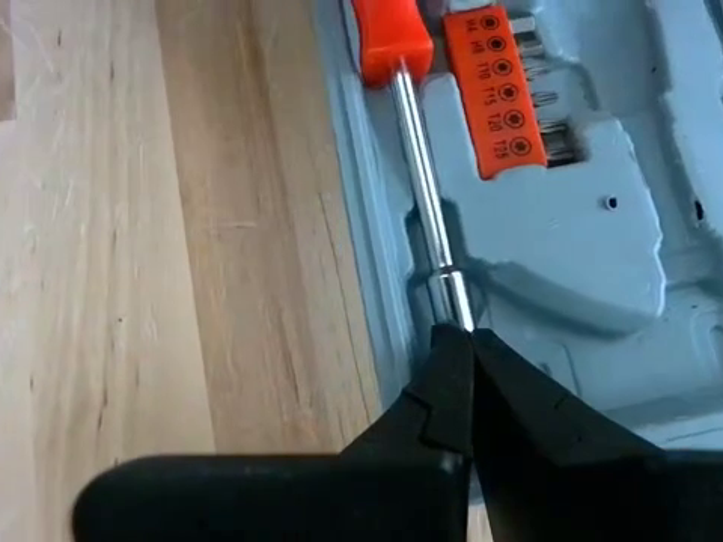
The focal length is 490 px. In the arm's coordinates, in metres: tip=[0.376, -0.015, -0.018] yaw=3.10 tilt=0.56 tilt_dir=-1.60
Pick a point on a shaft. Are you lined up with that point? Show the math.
Shaft: at (419, 167)
Where the gripper would land: (474, 355)
Error right in the image: about -0.012 m
Error up in the image: about 0.041 m
Image right, in the arm's axes = (cos(yaw), sin(yaw)) = (cos(3.10), sin(3.10)) = (-0.999, 0.042)
Image up, in the arm's axes = (-sin(yaw), cos(yaw)) = (-0.042, -0.999)
Move = error right * image right + error up * image up = -0.012 * (-0.999, 0.042) + 0.041 * (-0.042, -0.999) = (0.010, -0.041) m
Goal = tip + move = (0.376, -0.015) + (0.010, -0.041) = (0.386, -0.056) m
Distance to move = sqrt(0.010^2 + (-0.041)^2) = 0.042 m
Lined up (within 0.02 m)? 0.042 >= 0.02, so no
